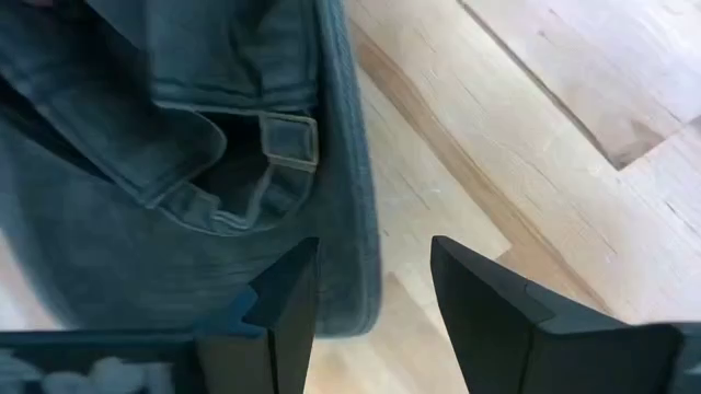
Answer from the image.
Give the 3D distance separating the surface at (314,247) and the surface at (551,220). 0.093 metres
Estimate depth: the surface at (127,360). 0.034 metres
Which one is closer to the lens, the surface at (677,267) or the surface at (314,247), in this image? the surface at (314,247)
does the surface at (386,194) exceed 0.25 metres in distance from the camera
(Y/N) N
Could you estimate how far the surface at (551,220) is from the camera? 0.133 metres
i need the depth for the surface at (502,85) 0.136 metres
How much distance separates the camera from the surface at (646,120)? 0.123 metres
